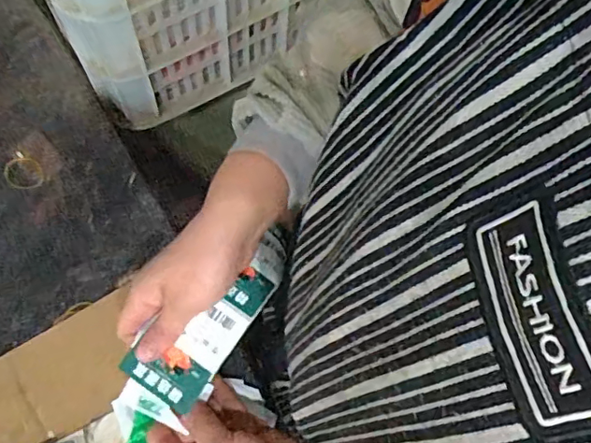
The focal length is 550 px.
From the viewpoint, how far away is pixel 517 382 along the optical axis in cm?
17.8

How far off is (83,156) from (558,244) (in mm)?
521

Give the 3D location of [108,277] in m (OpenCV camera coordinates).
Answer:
(-0.181, 0.054, 0.526)

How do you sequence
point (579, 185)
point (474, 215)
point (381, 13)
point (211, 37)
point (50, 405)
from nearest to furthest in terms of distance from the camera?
point (579, 185), point (474, 215), point (381, 13), point (50, 405), point (211, 37)

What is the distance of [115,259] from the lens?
528 millimetres

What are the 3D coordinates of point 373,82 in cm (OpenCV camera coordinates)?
(3.8, -6.8, 26.7)

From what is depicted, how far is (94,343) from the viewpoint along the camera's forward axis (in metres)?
0.49

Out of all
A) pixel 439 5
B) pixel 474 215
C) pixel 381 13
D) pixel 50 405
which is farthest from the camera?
pixel 50 405

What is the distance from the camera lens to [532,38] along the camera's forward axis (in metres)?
0.19

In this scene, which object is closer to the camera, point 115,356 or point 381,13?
point 381,13

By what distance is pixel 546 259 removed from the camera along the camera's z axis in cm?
17.1

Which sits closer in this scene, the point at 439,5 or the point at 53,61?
the point at 439,5

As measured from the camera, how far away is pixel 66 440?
463 millimetres

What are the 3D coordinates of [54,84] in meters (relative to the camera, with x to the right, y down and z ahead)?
(-0.276, -0.157, 0.626)

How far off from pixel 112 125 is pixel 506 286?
538mm

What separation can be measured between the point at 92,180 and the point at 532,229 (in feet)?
1.59

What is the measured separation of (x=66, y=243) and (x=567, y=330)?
1.572 ft

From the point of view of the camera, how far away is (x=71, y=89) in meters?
0.64

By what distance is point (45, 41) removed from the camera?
629mm

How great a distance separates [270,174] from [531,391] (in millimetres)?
243

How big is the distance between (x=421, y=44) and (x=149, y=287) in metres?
0.24

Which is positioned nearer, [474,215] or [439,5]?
[474,215]

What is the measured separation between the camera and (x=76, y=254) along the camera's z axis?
0.53 meters
